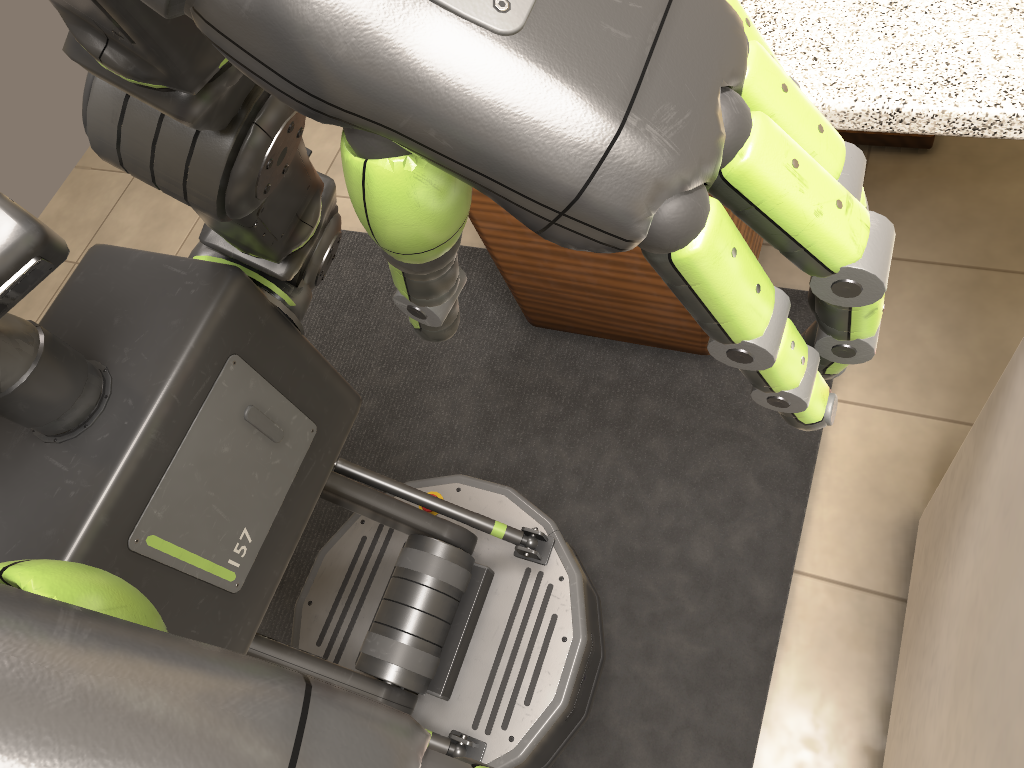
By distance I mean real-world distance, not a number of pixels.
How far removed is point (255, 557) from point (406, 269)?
54.7cm

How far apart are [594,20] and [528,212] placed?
0.036 metres

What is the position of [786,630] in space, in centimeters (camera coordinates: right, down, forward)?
(48.6, 43.6, 137.1)

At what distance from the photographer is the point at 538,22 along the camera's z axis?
138mm

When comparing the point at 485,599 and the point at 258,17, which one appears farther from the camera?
the point at 485,599

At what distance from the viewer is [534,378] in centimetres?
173.0

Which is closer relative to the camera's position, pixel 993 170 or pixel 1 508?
pixel 1 508

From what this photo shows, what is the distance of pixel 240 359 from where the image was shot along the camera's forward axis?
617 millimetres

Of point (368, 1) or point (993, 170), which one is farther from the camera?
point (993, 170)

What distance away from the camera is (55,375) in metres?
0.526

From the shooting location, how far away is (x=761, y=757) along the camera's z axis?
1290mm

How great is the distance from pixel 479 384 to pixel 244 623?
110.9 centimetres

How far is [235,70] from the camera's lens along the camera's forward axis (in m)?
0.322

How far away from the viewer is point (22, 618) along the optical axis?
0.078 m

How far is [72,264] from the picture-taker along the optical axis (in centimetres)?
238.6

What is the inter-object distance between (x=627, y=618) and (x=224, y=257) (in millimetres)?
1046

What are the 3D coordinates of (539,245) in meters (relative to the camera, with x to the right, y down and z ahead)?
(0.052, -0.262, 1.465)

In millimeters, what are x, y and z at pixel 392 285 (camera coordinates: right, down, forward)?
(-304, -251, 1972)

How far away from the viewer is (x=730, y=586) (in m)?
1.412

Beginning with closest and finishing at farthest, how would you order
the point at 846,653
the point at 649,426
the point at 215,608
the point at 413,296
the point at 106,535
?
the point at 413,296
the point at 106,535
the point at 215,608
the point at 846,653
the point at 649,426

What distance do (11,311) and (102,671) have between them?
8.962ft

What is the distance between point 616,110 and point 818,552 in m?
1.436

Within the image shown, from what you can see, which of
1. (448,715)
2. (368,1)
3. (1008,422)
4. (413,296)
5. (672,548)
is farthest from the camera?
(672,548)
